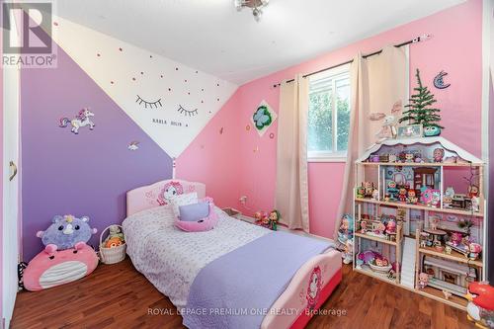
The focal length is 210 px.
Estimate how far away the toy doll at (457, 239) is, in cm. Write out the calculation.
Edges: (449, 238), (463, 238)
True size ≈ 11.8 cm
Size in the image = 463 − 449 = 14 px
Distance from the camera = focal length × true size ÷ size in the image = 210 × 11.8 ÷ 14 = 177.0 cm
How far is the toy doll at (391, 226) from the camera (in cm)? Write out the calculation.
Edges: (391, 218), (390, 234)
True size ≈ 16.1 cm
Size in the image = √((391 − 390)² + (234 − 218)²) = 16 px
Distance from the camera = focal length × true size ÷ size in the image = 210 × 16.1 ÷ 16 = 211.3 cm
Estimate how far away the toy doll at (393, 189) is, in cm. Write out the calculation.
Edges: (392, 180), (392, 198)
True size ≈ 19.1 cm
Size in the image = 198 − 180 = 18 px
Distance from the camera = focal length × true size ÷ size in the image = 210 × 19.1 ÷ 18 = 222.8 cm
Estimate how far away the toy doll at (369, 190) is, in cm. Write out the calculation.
Edges: (369, 181), (369, 197)
True size ≈ 17.8 cm
Size in the image = 197 − 181 = 16 px
Distance from the camera = focal length × true size ÷ size in the image = 210 × 17.8 ÷ 16 = 233.6 cm
